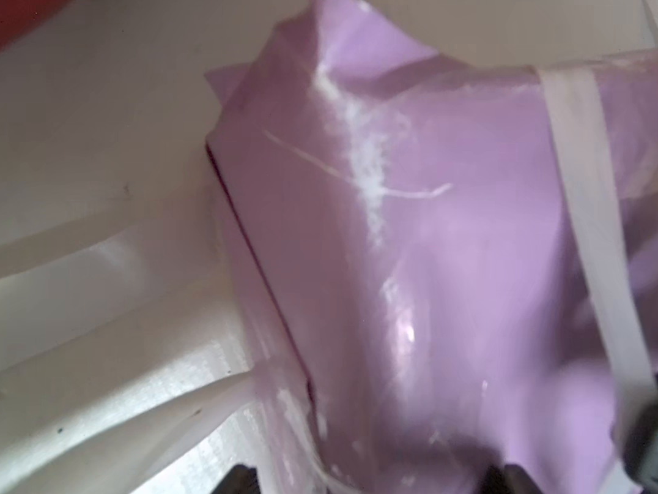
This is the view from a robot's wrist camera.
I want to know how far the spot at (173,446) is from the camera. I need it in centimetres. 12.8 centimetres
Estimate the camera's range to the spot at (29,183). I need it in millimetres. 105 millimetres
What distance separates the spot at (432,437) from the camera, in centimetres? 7.9 centimetres
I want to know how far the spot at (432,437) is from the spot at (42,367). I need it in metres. 0.097 metres
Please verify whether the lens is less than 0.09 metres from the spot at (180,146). no
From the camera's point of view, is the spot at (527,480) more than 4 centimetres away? yes
